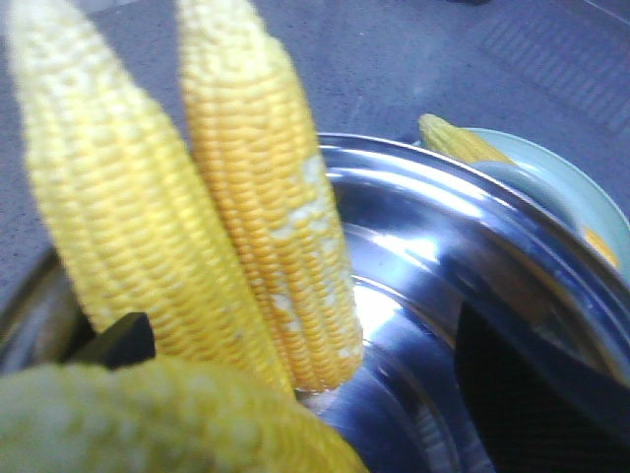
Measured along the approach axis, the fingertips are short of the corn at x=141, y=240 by 2.0 centimeters.
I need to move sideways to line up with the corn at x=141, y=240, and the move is 4.5 centimeters left.
